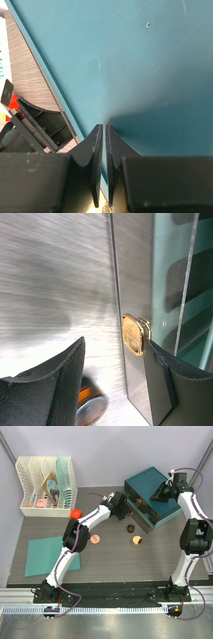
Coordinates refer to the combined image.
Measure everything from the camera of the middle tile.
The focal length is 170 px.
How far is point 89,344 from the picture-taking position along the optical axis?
0.603ft

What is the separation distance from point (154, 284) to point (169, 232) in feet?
0.180

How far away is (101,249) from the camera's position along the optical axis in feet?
0.482

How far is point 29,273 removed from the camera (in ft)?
0.408

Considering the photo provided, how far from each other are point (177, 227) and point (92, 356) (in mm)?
166

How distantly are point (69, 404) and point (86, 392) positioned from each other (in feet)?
0.345

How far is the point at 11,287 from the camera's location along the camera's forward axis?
0.122m

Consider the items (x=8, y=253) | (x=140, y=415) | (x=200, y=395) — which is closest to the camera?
(x=200, y=395)

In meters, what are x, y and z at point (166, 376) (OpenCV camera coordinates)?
(0.029, 0.027, 0.080)

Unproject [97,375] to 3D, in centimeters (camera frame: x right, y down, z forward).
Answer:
(-1.1, 6.9, 21.4)

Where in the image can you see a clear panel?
(185, 284)

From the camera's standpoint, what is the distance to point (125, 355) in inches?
9.06

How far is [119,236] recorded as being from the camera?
0.494ft

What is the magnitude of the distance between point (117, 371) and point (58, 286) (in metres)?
0.145

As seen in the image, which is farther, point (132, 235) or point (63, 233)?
point (132, 235)

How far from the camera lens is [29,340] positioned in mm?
145

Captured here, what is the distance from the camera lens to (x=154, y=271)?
19.0 centimetres

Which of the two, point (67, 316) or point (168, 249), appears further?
point (168, 249)

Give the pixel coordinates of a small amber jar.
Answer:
(91, 408)
